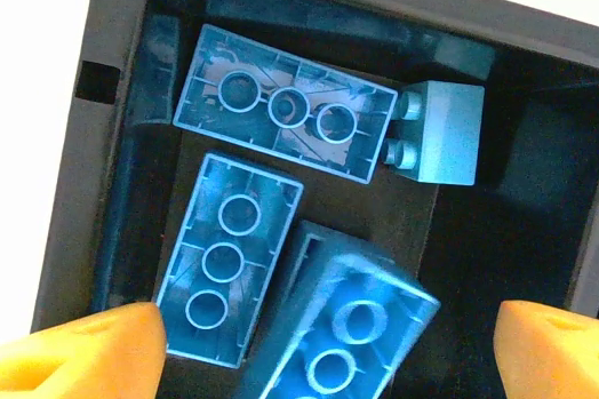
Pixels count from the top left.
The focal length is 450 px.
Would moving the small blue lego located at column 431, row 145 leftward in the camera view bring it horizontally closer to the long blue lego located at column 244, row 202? yes
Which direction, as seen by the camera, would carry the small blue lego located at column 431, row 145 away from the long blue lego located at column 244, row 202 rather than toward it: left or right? right
